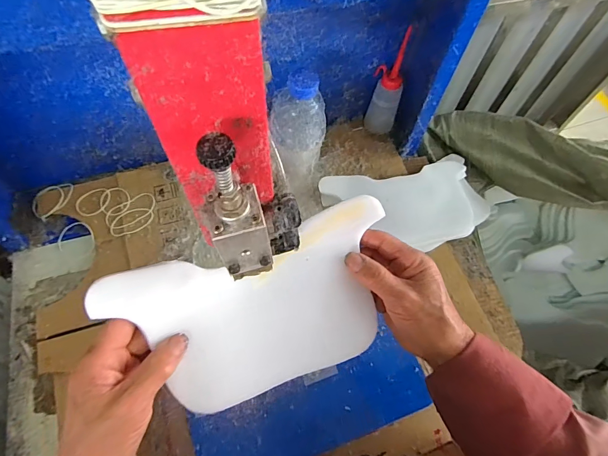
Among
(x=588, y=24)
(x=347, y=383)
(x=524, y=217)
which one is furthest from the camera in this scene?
(x=524, y=217)

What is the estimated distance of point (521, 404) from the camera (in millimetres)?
299

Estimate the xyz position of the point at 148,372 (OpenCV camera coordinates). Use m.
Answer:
(-0.117, 0.109, 0.277)

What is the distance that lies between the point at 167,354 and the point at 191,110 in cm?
20.1

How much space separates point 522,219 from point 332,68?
23.08 inches

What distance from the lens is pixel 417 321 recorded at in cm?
31.7

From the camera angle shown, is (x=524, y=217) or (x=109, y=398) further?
(x=524, y=217)

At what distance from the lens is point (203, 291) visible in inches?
12.62

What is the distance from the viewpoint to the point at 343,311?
13.62 inches

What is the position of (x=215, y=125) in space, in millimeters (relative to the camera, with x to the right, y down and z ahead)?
(-47, -54, 193)

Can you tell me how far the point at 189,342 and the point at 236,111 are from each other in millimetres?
210

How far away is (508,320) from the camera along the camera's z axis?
54.3 centimetres

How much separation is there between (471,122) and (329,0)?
448 millimetres

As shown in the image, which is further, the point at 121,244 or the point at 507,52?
the point at 507,52

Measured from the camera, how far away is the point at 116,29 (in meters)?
0.139

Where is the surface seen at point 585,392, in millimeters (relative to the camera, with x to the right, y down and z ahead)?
(471, 274, 614)

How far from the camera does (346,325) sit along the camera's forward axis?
13.54 inches

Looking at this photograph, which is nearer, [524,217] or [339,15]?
[339,15]

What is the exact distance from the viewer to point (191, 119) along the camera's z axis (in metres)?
0.186

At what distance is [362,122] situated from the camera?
683 mm

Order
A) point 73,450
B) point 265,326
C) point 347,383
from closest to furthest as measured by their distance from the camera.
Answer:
point 73,450
point 265,326
point 347,383

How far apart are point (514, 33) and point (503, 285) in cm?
54.1

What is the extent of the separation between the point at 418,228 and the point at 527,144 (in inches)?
11.46
